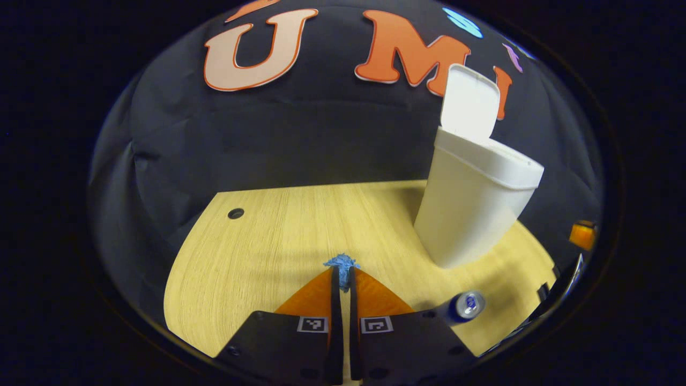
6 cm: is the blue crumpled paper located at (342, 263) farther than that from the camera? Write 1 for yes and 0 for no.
1
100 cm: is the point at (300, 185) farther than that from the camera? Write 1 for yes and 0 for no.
0
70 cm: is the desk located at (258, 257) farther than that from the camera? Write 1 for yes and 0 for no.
0
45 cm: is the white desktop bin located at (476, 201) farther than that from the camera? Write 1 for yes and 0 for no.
0
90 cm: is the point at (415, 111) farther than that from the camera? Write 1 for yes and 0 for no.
0
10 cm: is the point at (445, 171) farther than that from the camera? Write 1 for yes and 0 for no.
1
